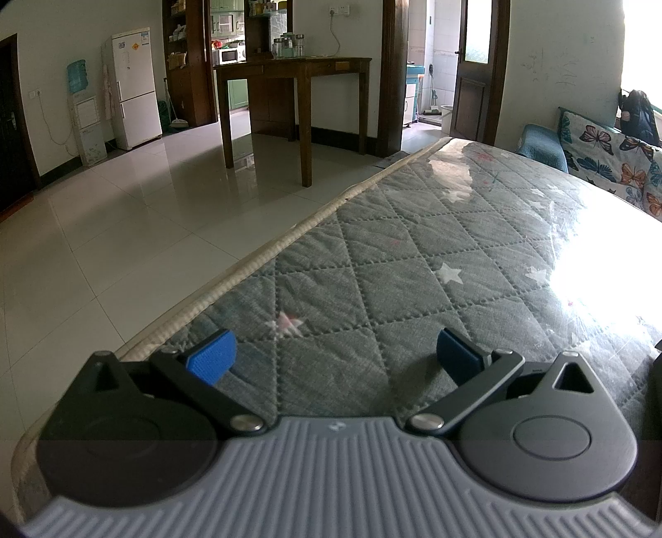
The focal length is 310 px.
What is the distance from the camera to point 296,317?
0.174 meters

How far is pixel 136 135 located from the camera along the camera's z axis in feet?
9.004

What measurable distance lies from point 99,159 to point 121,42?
4.509ft

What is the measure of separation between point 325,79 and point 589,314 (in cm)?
237.8

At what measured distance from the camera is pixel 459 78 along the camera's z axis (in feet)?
7.398

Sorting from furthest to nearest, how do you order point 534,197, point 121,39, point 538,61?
point 121,39 → point 538,61 → point 534,197

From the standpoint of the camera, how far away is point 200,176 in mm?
2020

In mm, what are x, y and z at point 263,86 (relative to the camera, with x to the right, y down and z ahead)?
(-641, -1547, 2399)

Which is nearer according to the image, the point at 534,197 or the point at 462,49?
the point at 534,197

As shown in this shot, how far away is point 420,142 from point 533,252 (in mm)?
2730

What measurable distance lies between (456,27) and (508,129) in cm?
259.7

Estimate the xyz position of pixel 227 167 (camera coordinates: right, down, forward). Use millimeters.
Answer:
(-782, -672, 2090)

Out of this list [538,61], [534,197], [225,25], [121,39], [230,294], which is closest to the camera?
[230,294]

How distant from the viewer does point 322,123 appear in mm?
2315

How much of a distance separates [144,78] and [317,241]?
3687 mm

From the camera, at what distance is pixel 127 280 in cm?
118.1

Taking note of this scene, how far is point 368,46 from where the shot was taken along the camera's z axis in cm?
177.0

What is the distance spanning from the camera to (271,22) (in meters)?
2.277

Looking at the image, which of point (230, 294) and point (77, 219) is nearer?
point (230, 294)

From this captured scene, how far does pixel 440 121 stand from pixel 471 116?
1.329 meters

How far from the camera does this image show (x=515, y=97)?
1.458 meters

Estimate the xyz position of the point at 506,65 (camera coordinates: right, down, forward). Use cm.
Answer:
(103.4, -117.5, 137.9)

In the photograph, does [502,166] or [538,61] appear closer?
[502,166]
